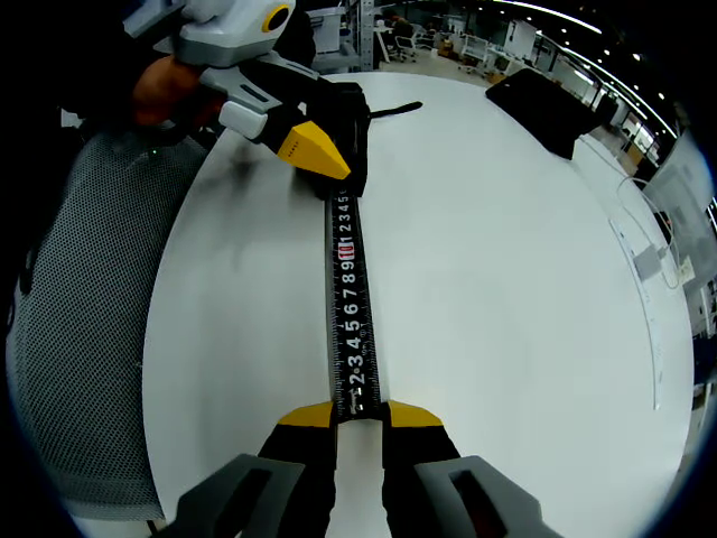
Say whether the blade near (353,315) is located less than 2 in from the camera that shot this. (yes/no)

no

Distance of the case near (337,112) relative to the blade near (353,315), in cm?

Around 14.3 cm, point to point.

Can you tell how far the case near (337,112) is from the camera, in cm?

Roughly 14.0 cm from the viewpoint.

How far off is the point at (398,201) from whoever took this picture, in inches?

About 7.3 in from the camera.

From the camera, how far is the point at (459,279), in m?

Depth: 0.154 m.

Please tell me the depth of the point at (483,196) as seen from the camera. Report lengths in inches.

Roughly 7.3 in from the viewpoint.

